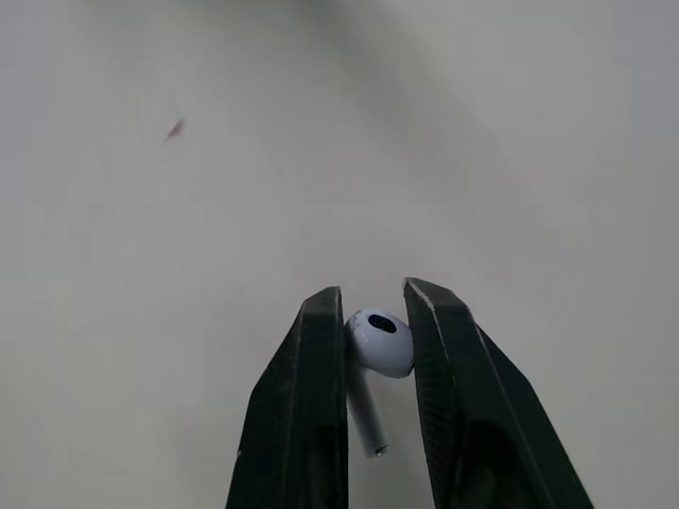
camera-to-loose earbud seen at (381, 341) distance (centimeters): 8.3
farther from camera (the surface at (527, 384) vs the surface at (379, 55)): surface at (379, 55)
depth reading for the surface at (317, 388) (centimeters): 6.5
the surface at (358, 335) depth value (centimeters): 8.4
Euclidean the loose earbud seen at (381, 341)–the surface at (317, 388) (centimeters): 2.2
